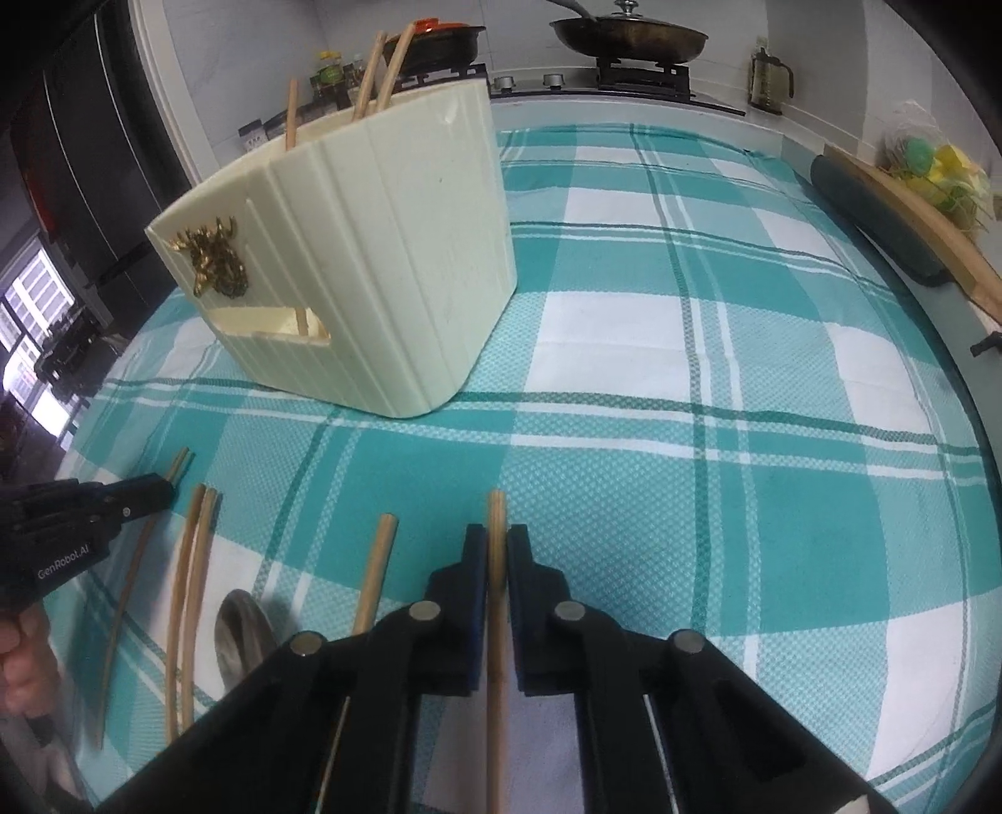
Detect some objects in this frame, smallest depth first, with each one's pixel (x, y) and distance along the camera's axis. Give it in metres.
1. metal spoon: [243, 636], 0.098 m
2. cream utensil holder: [367, 264], 0.105 m

